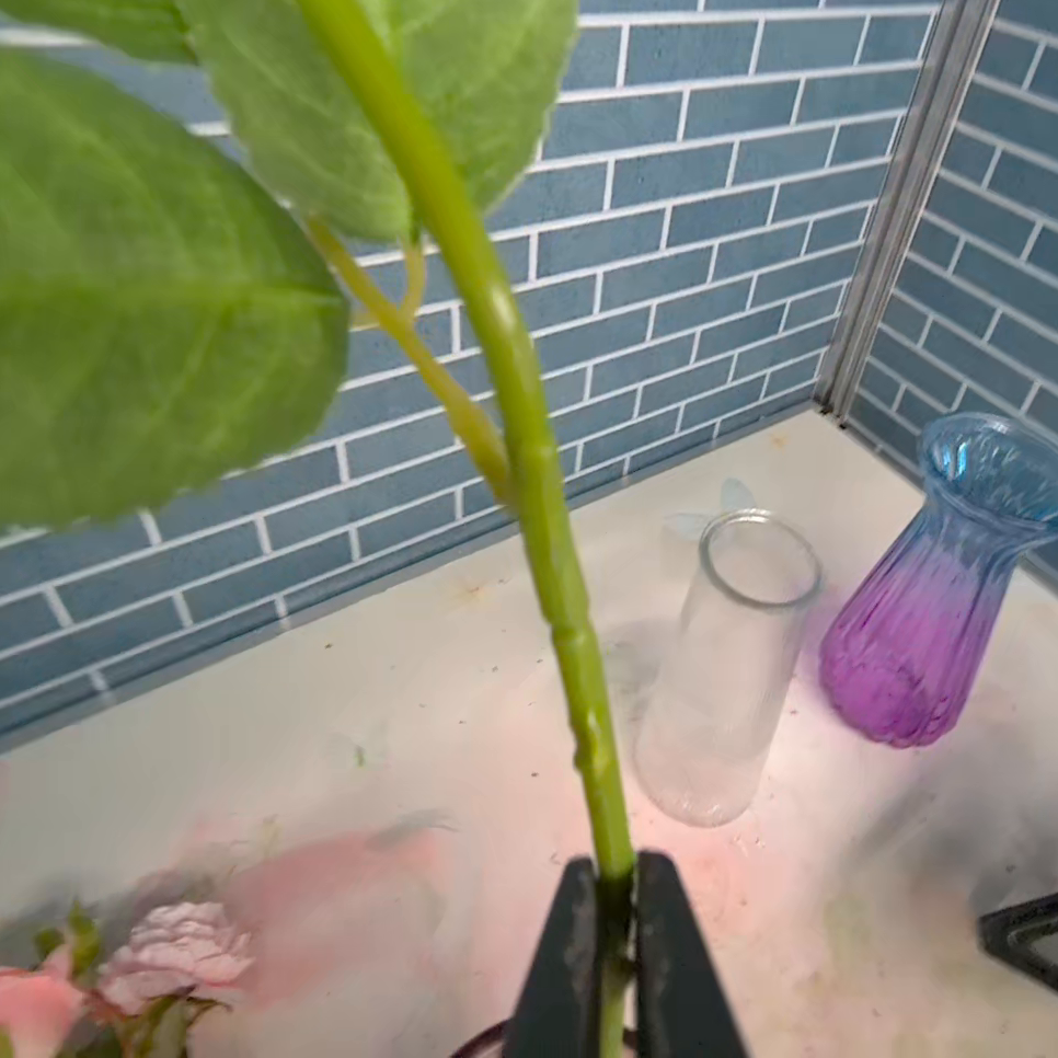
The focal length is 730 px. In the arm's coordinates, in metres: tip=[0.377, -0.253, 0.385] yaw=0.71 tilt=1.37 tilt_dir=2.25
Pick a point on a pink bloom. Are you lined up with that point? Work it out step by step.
Pink bloom: at (185, 955)
Spot straight below the gripper: (618, 864)
Error right in the picture ≈ -0.172 m
Error up in the picture ≈ 0.094 m (measured parallel to the ground, though from here the point appears below the landing spot)
Picture right, in the arm's axes = (cos(yaw), sin(yaw)) = (cos(0.71), sin(0.71)) = (0.758, 0.652)
Picture up, in the arm's axes = (-sin(yaw), cos(yaw)) = (-0.652, 0.758)
Move = error right · picture right + error up · picture up = -0.172 · (0.758, 0.652) + 0.094 · (-0.652, 0.758) = (-0.192, -0.041) m
Goal = tip + move = (0.377, -0.253) + (-0.192, -0.041) = (0.185, -0.294) m
Length of the move = √((-0.192)² + (-0.041)²) = 0.196 m
Lined up (within 0.02 m)? 0.196 ≥ 0.02, so no
